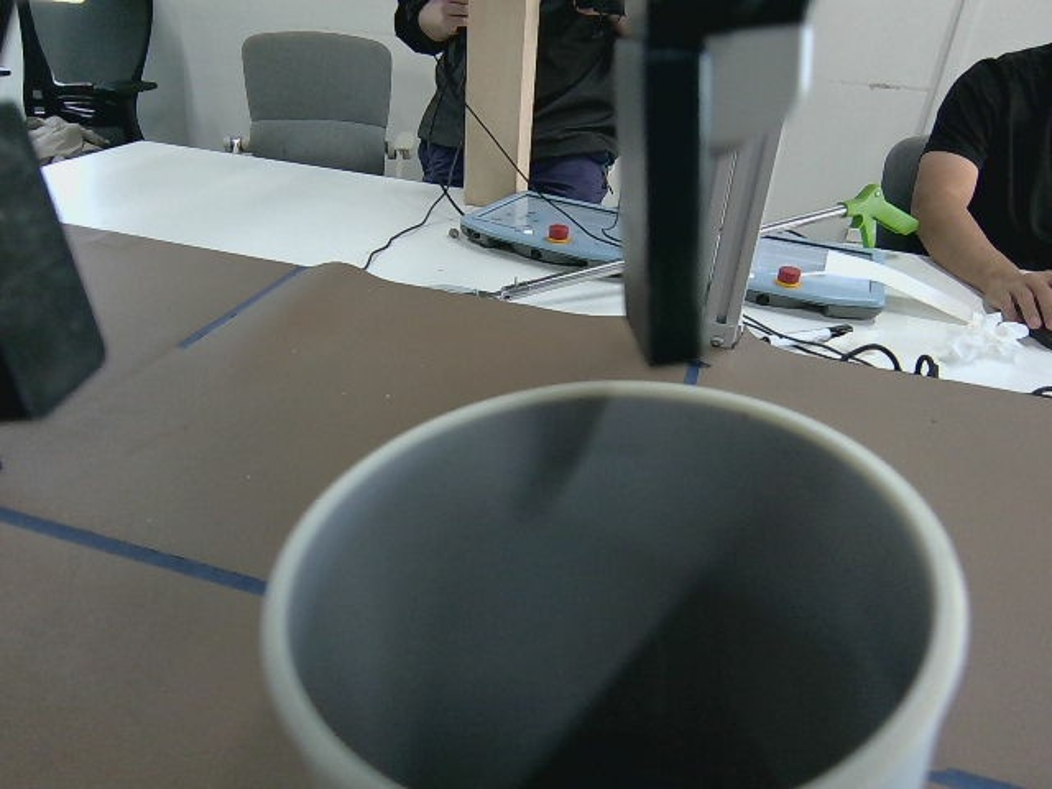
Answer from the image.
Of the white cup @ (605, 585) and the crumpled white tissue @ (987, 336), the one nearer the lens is the white cup.
